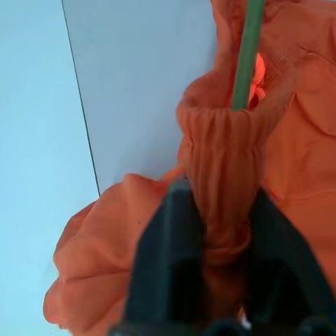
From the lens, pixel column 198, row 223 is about 0.061 m away.
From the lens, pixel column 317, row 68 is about 0.201 m away.
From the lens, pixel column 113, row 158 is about 0.309 m away.
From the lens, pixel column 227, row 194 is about 0.061 m away.
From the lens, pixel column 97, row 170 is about 0.318 m away.
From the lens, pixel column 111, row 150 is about 0.312 m away.
